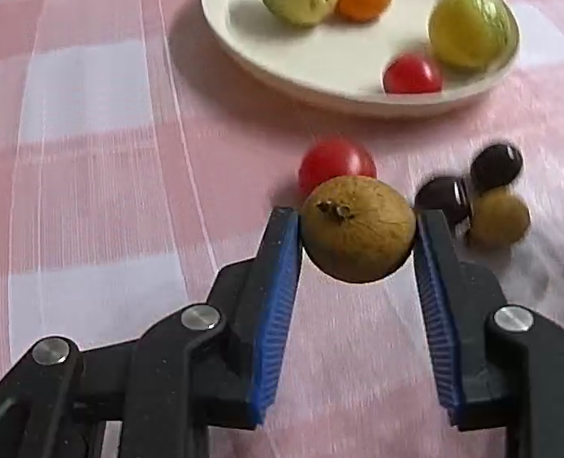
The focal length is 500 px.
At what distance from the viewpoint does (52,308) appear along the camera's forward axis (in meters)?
0.173

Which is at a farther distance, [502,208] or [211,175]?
[211,175]

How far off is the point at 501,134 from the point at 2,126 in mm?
259

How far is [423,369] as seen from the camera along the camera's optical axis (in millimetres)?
170

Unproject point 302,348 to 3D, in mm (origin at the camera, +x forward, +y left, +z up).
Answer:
(174, -6, -43)

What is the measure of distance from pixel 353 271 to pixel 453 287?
0.098ft

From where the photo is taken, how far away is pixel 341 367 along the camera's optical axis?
0.557 ft

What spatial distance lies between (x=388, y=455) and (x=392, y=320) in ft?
0.171

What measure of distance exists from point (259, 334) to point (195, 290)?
10.7cm

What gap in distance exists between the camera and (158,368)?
0.237 ft

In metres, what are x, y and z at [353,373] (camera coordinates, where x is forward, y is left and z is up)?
(0.169, -0.023, -0.051)

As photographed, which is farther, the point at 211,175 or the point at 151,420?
the point at 211,175

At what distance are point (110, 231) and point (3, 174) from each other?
0.210 ft

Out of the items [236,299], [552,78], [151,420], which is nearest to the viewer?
[151,420]

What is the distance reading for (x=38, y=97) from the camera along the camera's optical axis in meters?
0.236

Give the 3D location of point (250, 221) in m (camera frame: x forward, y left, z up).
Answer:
(0.204, 0.013, 0.003)

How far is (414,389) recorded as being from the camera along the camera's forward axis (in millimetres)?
165

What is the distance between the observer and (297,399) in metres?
0.162

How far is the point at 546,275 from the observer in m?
0.193

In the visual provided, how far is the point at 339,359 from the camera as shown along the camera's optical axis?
17.2cm

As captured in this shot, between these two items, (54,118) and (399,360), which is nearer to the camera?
(399,360)

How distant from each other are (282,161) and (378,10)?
126 millimetres

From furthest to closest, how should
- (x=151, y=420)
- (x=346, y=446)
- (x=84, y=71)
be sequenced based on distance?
1. (x=84, y=71)
2. (x=346, y=446)
3. (x=151, y=420)
